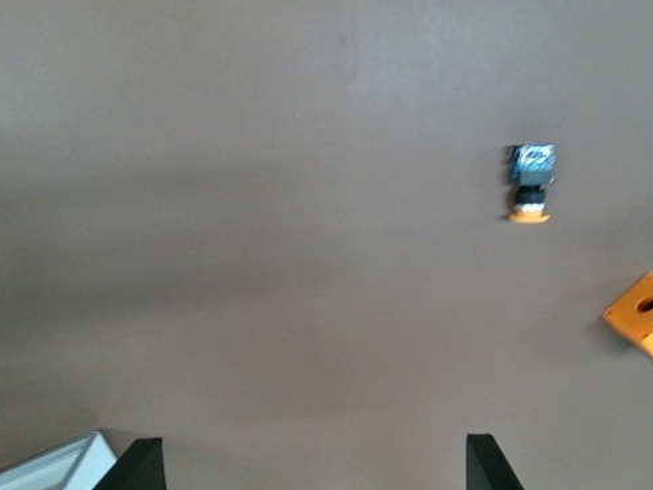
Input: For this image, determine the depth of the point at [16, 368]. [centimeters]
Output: 55.6 cm
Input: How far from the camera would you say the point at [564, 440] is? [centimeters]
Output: 61.8 cm
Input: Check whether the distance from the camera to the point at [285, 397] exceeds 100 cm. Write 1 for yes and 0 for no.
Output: 0
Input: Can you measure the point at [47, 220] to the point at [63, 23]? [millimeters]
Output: 185 mm
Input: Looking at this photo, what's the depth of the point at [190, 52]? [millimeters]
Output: 486 mm
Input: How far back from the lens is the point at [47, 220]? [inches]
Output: 20.4 in
